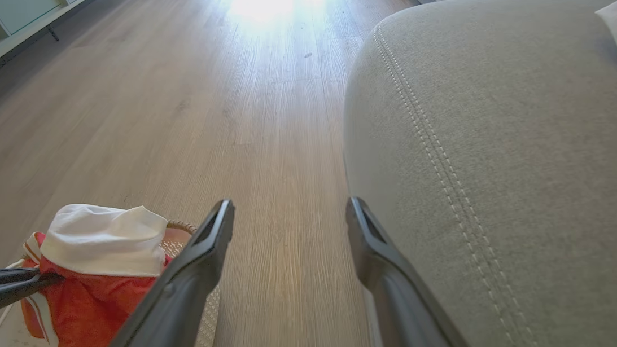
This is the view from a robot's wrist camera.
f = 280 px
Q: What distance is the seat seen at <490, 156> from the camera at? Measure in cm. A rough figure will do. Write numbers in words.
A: Nineteen centimetres
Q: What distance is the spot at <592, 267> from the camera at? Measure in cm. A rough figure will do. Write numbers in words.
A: Thirteen centimetres
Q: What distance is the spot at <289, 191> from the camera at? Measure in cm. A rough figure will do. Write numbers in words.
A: Sixty-two centimetres
